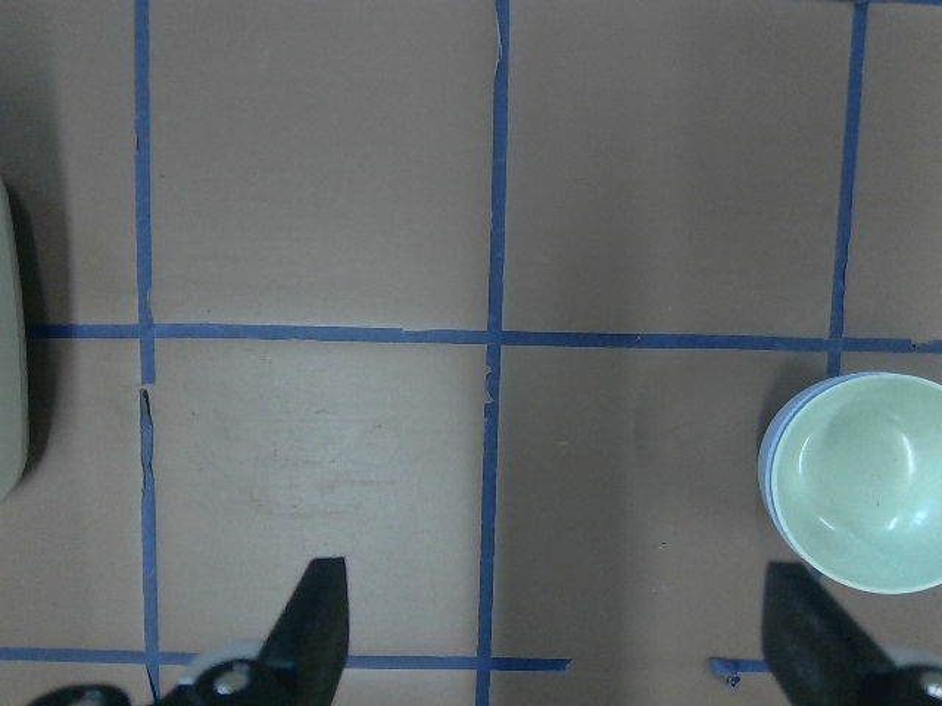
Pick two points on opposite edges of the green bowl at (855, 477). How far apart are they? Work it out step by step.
Actual size ≈ 13.4 cm
Edges: (855, 377), (855, 587)
Size in pixels = 587 − 377 = 210 px
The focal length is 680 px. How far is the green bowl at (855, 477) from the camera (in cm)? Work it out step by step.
Distance = focal length × actual size / size in pixels = 680 × 13.4 / 210 = 43.4 cm
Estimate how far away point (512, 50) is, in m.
0.460
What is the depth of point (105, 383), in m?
0.481
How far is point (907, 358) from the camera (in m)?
0.485
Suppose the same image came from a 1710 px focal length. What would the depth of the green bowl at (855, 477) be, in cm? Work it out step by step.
Distance = focal length × actual size / size in pixels = 1710 × 13.4 / 210 = 109.1 cm
